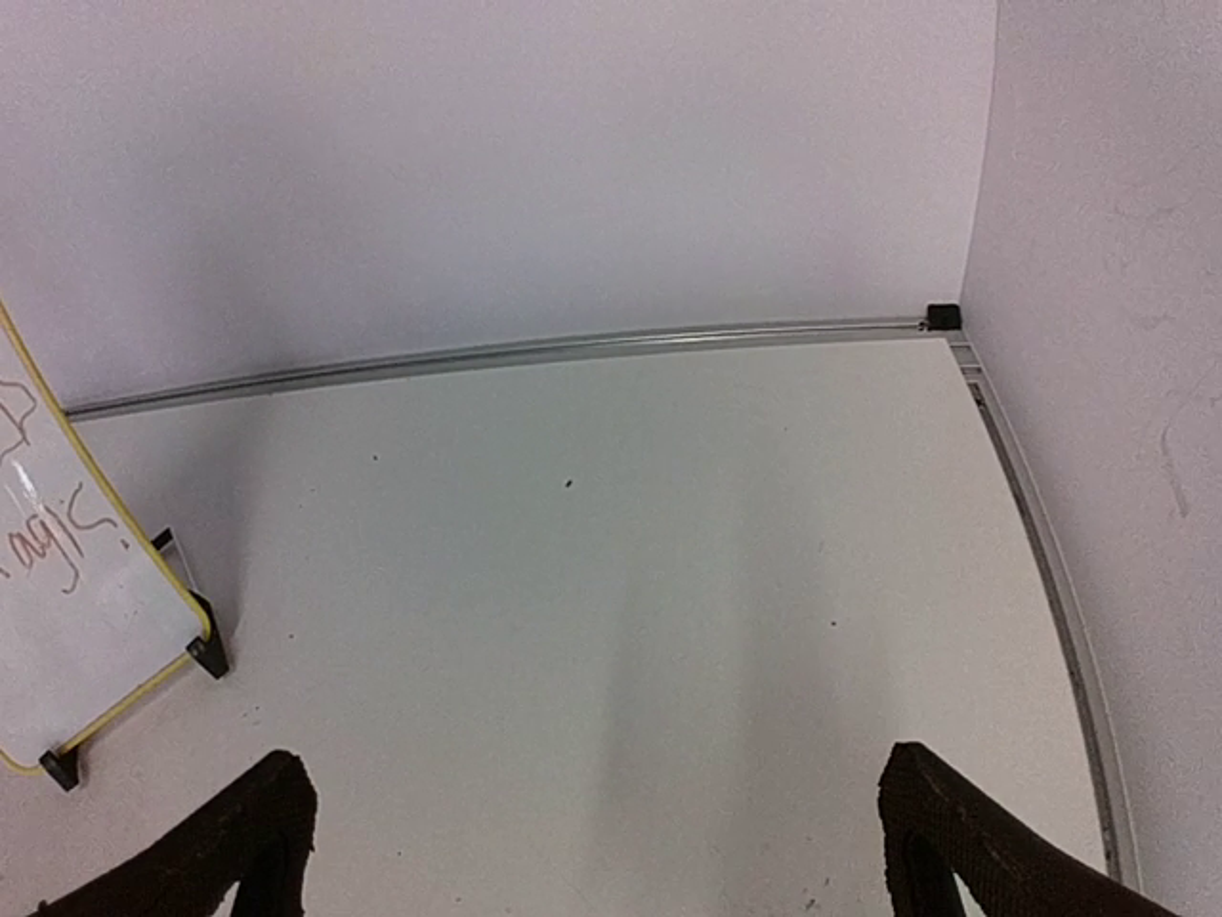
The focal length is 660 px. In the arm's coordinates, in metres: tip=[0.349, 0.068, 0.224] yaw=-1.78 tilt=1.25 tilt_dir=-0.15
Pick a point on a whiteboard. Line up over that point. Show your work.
Whiteboard: pixel (592, 631)
Going straight down, the gripper lands at: (684, 915)
Offset right in the image: about -0.042 m
Offset up in the image: about 0.161 m
Image right, in the arm's axes = (cos(yaw), sin(yaw)) = (cos(-1.78), sin(-1.78)) = (-0.208, -0.978)
Image up, in the arm's axes = (-sin(yaw), cos(yaw)) = (0.978, -0.208)
Move = offset right * image right + offset up * image up = -0.042 * (-0.208, -0.978) + 0.161 * (0.978, -0.208) = (0.166, 0.008) m
New position = tip + move = (0.349, 0.068) + (0.166, 0.008) = (0.515, 0.076) m
Length of the move = sqrt(0.166^2 + 0.008^2) = 0.166 m
Lined up to begin with (within 0.02 m)? 0.166 >= 0.02, so no
